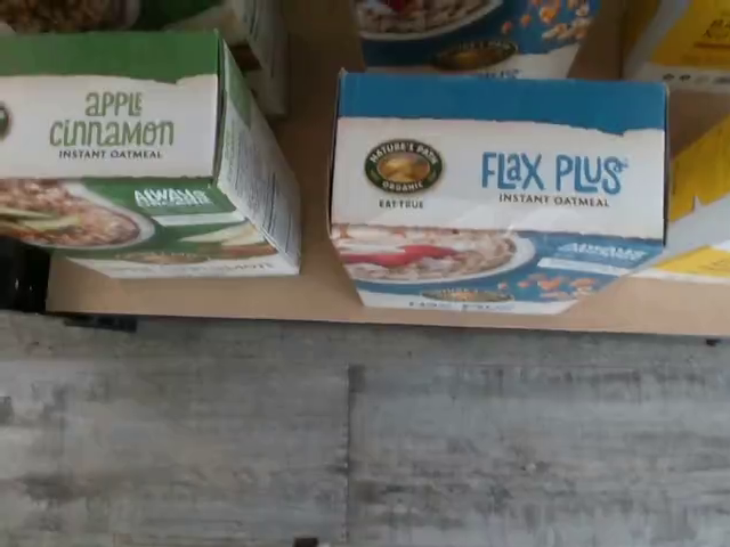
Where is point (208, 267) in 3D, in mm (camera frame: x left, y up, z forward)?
(99, 11, 407)

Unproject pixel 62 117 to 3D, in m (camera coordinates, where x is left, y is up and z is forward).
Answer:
(0.121, 0.065, 0.269)

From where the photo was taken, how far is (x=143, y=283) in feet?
1.53

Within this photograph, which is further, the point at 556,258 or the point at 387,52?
the point at 387,52

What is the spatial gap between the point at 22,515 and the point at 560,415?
0.42 metres

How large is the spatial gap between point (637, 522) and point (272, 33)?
0.42 meters

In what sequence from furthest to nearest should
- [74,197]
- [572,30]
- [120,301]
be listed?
[120,301]
[572,30]
[74,197]

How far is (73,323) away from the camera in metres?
0.50

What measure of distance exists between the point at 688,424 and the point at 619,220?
32.1cm

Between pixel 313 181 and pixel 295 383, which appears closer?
pixel 313 181

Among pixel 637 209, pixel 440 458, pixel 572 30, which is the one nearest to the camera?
pixel 637 209

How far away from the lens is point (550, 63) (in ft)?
1.34

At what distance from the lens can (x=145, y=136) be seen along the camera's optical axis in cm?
26.6

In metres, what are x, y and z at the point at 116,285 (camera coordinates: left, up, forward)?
(0.175, 0.000, 0.468)

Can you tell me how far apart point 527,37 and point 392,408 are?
0.925 feet

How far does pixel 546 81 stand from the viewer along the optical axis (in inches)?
10.26

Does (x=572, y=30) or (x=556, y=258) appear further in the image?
(x=572, y=30)

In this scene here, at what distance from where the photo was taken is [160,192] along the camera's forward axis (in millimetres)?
267

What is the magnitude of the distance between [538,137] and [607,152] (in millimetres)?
25

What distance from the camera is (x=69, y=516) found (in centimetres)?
53.3

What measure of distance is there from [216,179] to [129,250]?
0.12 metres

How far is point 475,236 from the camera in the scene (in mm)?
259

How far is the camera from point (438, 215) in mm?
253
